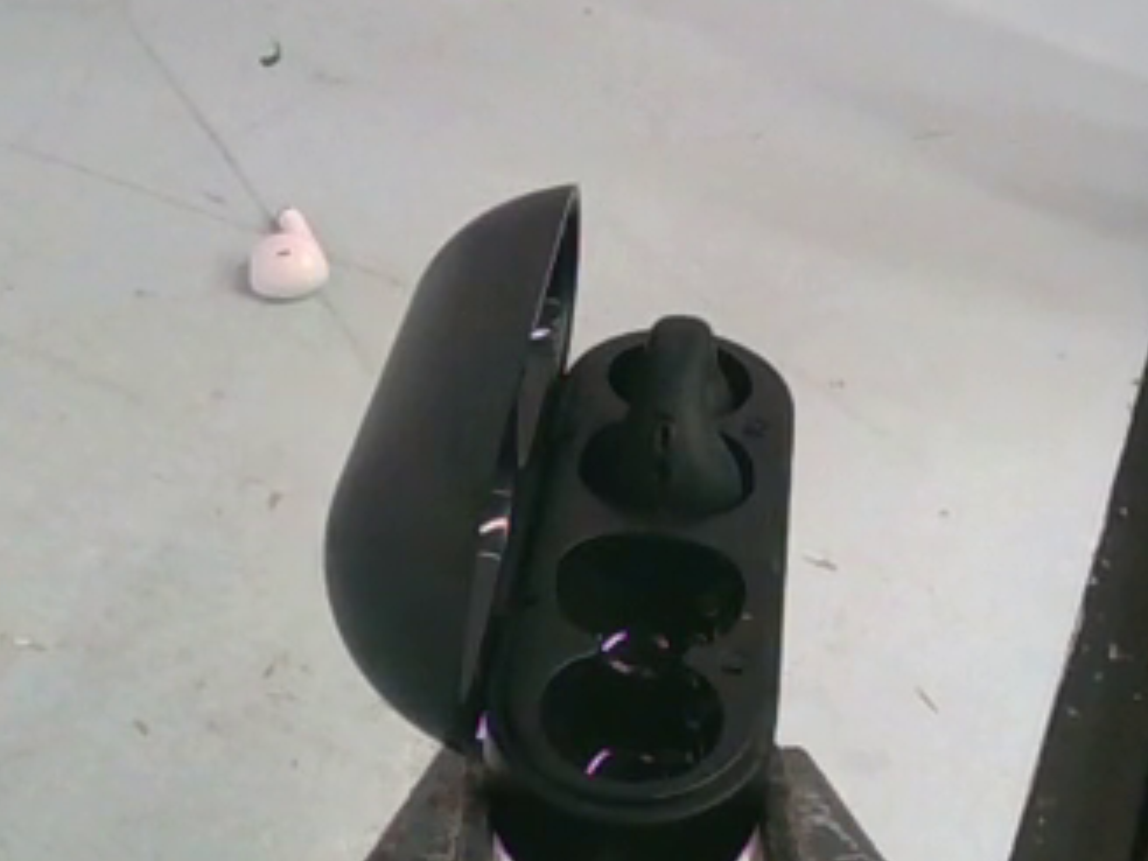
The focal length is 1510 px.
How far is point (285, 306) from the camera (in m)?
0.35
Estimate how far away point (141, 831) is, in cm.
26.5
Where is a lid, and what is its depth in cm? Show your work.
Position in the image: (425, 502)
Edge pixels: (363, 430), (523, 468)
Size in pixels = sqrt((523 - 363)^2 + (468 - 430)^2) = 164 px
Actual size ≈ 1.3 cm
Distance from the camera = focal length * actual size / size in pixels = 1510 * 1.3 / 164 = 12.0 cm
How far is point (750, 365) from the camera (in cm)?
15.4
